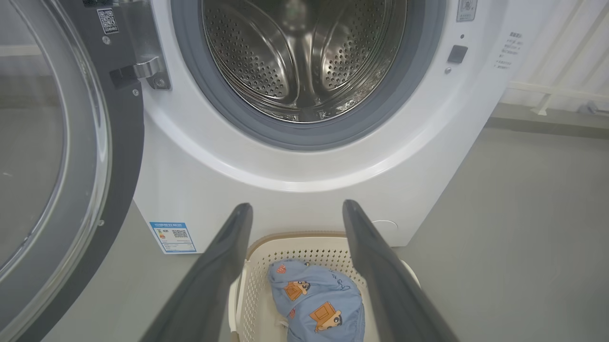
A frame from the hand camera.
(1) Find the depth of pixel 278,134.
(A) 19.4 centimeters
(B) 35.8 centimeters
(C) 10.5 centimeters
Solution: (B) 35.8 centimeters
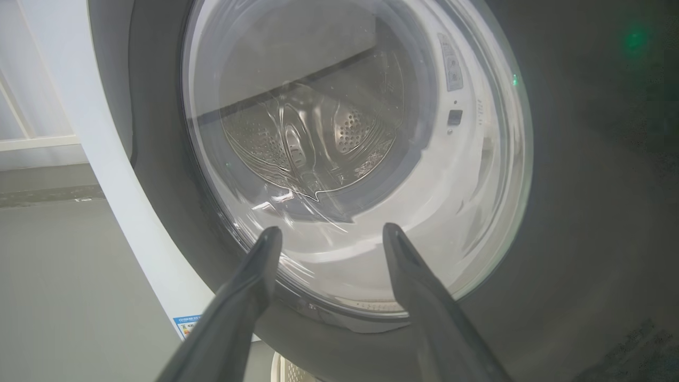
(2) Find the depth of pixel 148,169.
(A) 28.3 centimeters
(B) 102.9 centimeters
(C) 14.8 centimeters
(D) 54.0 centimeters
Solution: (A) 28.3 centimeters
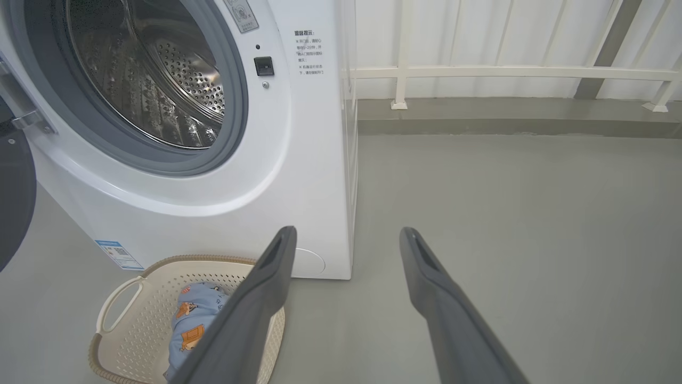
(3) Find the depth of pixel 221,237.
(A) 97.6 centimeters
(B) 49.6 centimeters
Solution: (B) 49.6 centimeters
